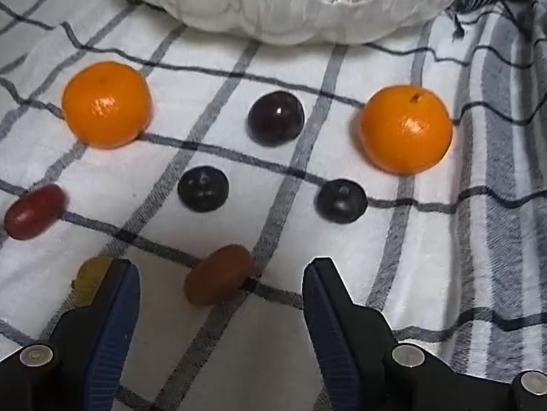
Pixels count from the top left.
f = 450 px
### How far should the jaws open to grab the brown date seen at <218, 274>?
Roughly 0.7in

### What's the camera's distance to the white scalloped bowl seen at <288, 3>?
Roughly 8.1in

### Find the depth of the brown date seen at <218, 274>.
Roughly 6.5in

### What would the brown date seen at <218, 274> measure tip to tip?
Roughly 1.2in

